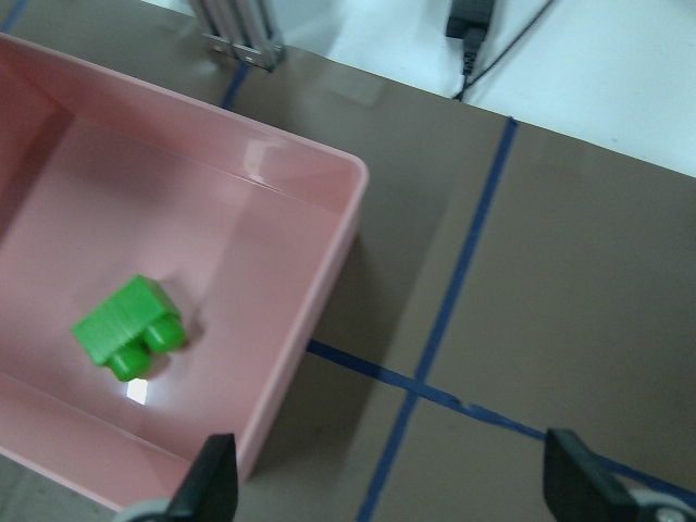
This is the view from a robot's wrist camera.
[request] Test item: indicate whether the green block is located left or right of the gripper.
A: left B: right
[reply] A
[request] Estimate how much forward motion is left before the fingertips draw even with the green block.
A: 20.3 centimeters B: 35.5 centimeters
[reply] A
